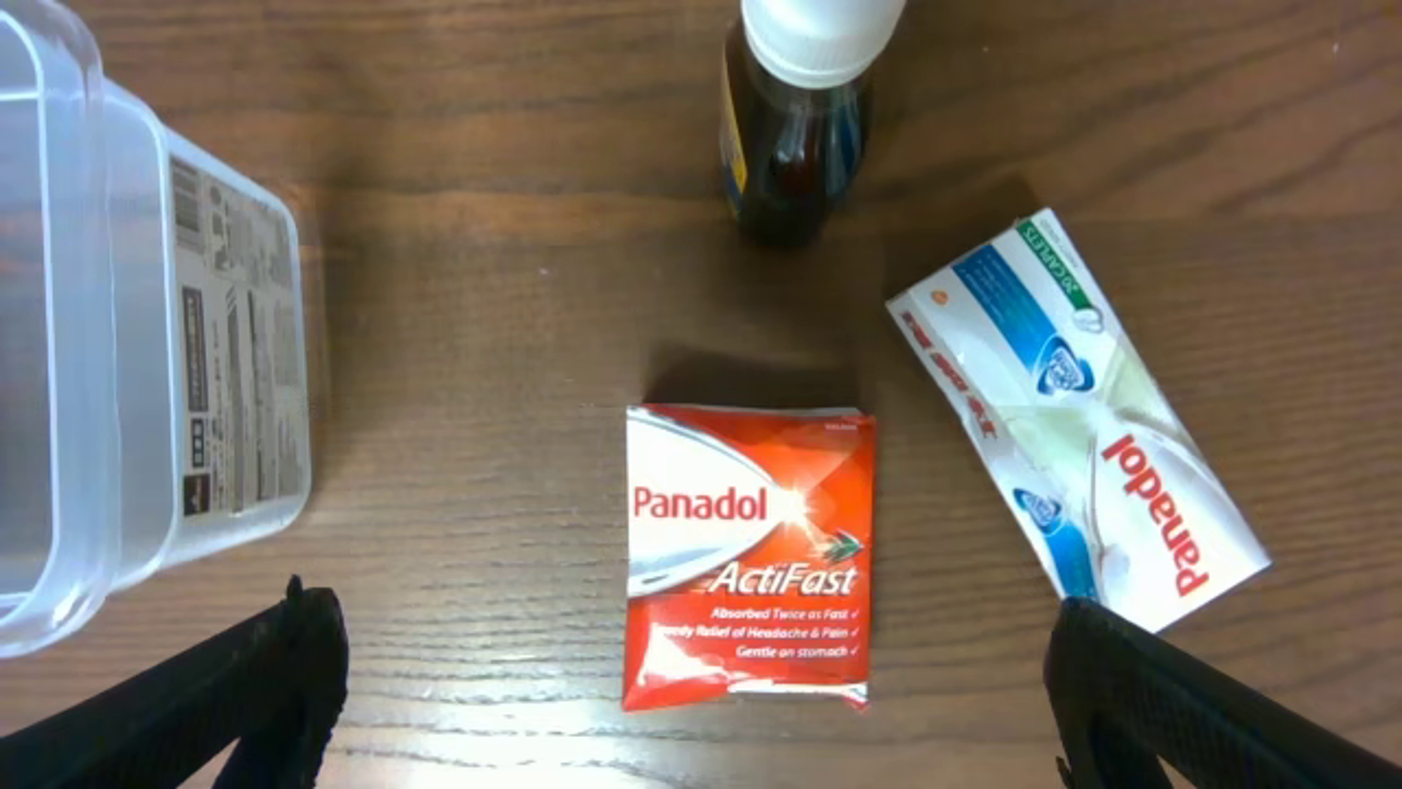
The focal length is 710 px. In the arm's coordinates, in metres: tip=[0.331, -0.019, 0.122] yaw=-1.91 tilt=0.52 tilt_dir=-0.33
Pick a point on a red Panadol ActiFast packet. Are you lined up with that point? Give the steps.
Red Panadol ActiFast packet: pixel (750, 557)
Where the gripper would land: (698, 553)
Error right in the picture ≈ 0.014 m
Error up in the picture ≈ -0.001 m
Picture right, in the arm's axes = (cos(yaw), sin(yaw)) = (cos(-1.91), sin(-1.91)) = (-0.333, -0.943)
Picture up, in the arm's axes = (-sin(yaw), cos(yaw)) = (0.943, -0.333)
Move = error right · picture right + error up · picture up = 0.014 · (-0.333, -0.943) + (-0.001) · (0.943, -0.333) = (-0.006, -0.013) m
Goal = tip + move = (0.331, -0.019) + (-0.006, -0.013) = (0.325, -0.032) m
Distance to move = √((-0.006)² + (-0.013)²) = 0.014 m
Lined up (within 0.02 m)? 0.014 < 0.02, so yes
